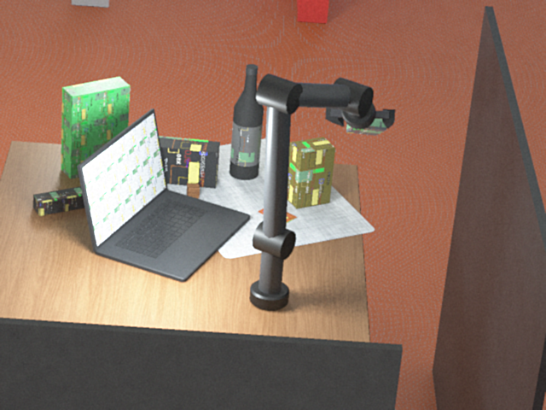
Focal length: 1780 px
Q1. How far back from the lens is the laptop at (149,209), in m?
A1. 4.34

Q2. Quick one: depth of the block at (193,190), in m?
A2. 4.41

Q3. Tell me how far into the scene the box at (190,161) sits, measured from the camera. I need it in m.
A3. 4.44

